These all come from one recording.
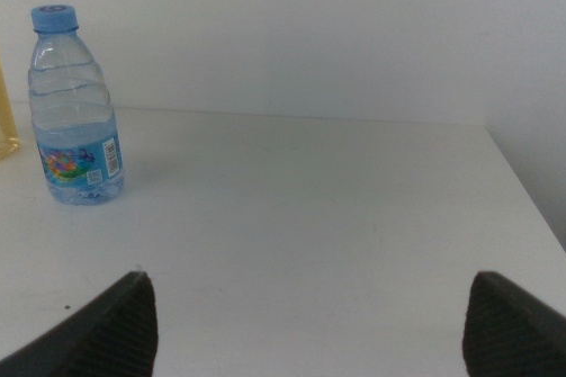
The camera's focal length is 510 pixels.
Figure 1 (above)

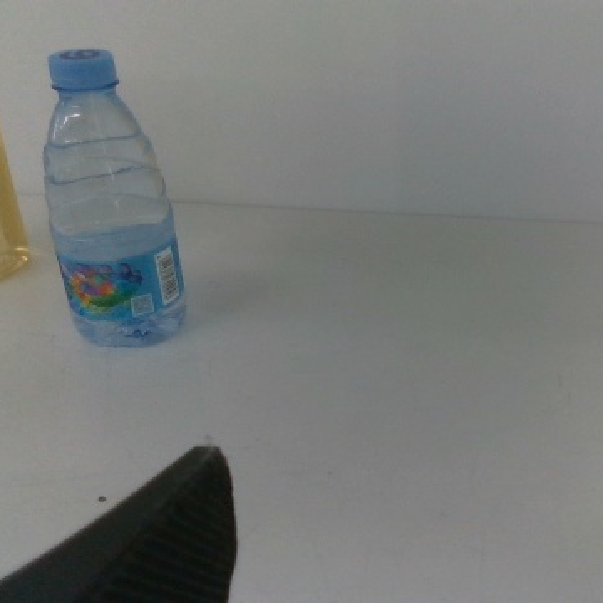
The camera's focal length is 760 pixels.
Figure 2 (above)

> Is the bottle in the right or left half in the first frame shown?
left
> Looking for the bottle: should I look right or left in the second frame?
left
